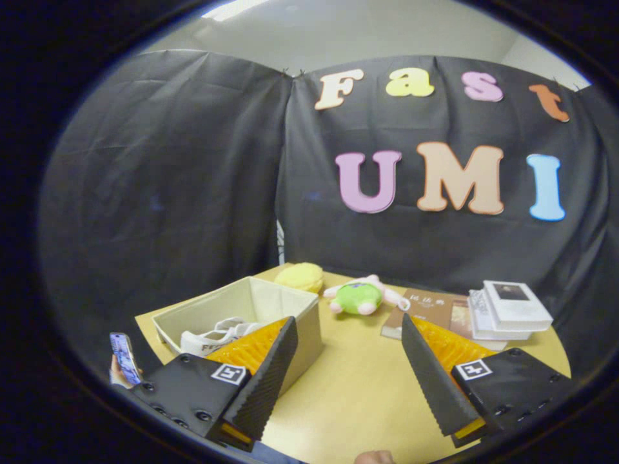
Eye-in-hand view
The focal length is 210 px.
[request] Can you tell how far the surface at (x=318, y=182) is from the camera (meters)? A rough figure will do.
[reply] Around 1.10 meters.
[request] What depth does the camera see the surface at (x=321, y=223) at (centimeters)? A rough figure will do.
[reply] Around 111 centimeters.
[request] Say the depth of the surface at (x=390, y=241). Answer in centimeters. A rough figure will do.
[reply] Around 92 centimeters.
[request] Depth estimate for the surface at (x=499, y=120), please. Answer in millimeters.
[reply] Around 515 millimeters.
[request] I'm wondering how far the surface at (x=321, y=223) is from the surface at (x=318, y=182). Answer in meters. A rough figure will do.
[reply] Around 0.25 meters.
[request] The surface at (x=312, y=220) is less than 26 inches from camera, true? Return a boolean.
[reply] False
